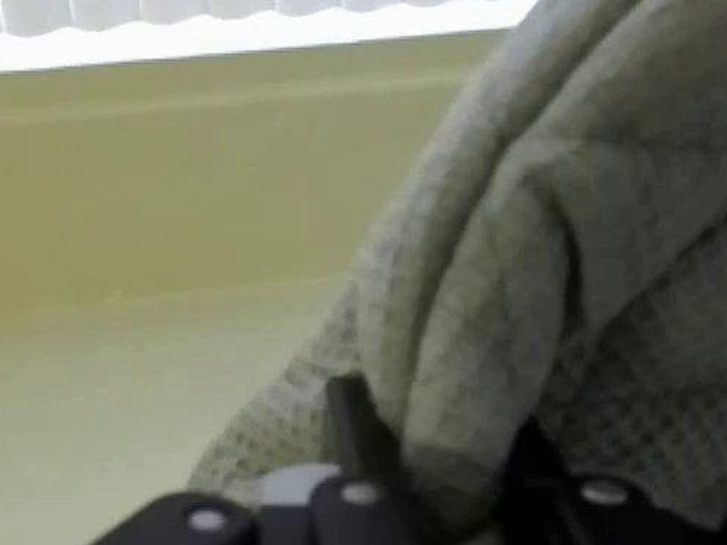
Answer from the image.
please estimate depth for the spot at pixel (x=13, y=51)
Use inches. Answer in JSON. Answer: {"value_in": 12.6}
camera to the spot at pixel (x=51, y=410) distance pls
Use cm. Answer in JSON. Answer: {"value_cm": 33.3}
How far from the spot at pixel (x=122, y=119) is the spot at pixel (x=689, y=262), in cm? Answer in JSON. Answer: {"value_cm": 22.7}
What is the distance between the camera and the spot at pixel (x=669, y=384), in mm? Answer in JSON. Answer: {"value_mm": 155}
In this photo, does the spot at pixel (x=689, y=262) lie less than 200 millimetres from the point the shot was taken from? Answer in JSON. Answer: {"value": true}
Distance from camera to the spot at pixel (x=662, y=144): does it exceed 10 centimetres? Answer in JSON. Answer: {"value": true}
